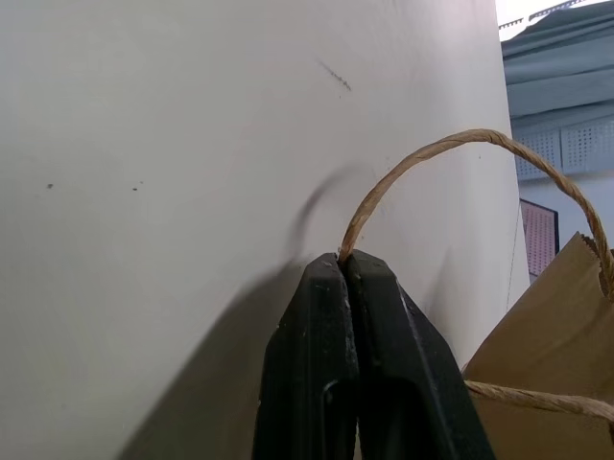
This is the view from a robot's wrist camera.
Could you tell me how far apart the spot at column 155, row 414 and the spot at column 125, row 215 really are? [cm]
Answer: 3.9 cm
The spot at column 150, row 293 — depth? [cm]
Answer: 7.3 cm
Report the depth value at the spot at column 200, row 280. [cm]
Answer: 8.1 cm
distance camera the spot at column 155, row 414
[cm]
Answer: 7.3 cm
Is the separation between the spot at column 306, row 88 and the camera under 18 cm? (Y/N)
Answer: Y
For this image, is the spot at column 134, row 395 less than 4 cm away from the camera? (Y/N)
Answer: N
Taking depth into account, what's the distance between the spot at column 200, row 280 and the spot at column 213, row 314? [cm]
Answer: 0.9 cm
